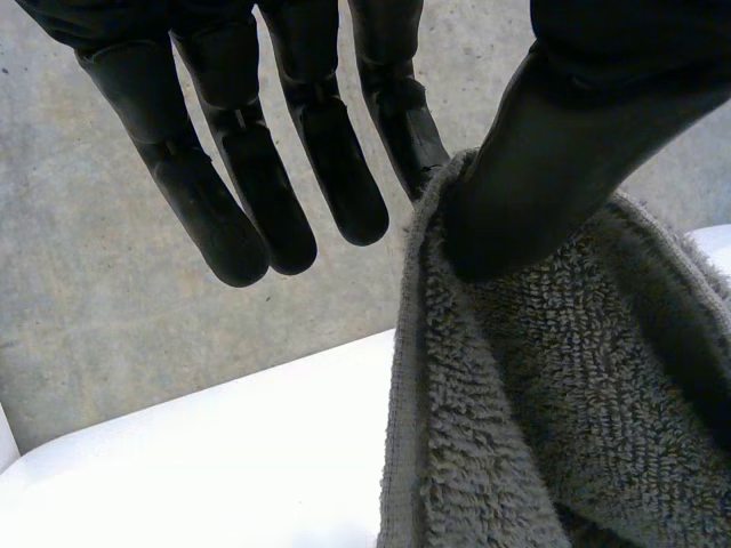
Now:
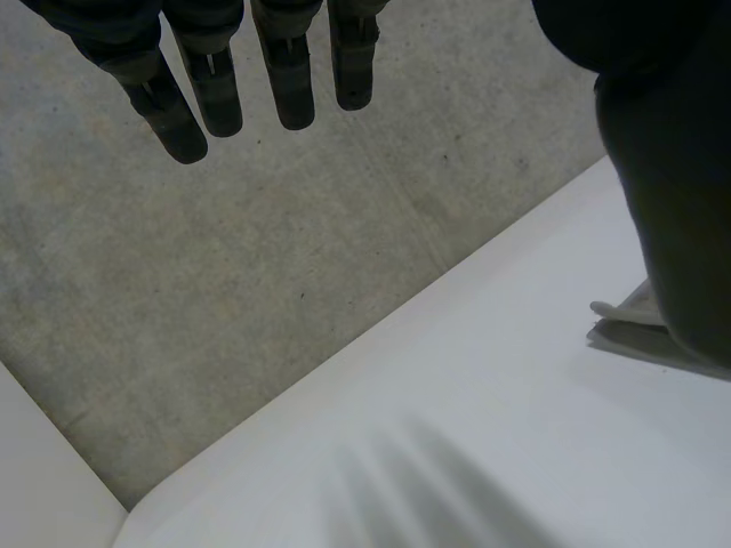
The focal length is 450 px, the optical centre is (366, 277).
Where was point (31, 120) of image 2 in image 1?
[68, 49]
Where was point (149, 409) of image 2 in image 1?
[80, 359]
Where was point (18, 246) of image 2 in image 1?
[11, 160]
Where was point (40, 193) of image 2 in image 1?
[51, 119]
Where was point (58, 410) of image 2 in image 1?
out of view
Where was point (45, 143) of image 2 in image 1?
[73, 74]
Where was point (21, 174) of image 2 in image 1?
[39, 94]
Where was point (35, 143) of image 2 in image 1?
[64, 71]
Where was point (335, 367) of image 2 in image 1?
[275, 377]
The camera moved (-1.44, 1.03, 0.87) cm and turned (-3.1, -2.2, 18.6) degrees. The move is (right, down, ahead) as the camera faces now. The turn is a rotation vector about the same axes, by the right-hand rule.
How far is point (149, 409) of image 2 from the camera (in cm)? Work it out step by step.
In image 1: (80, 359)
Lens distortion: small
Corrected for the turn = (80, 359) rotated by (3.1, 2.2, -18.6) degrees = (142, 414)
Shift in x = 142 - 149 = -7 px, too small to triangulate
Estimated depth: about 60.9 cm
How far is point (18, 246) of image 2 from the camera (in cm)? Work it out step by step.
In image 1: (11, 160)
Lens distortion: small
Corrected for the turn = (11, 160) rotated by (3.1, 2.2, -18.6) degrees = (13, 253)
Shift in y = 253 - 246 = 7 px, too small to triangulate
Estimated depth: about 56.7 cm
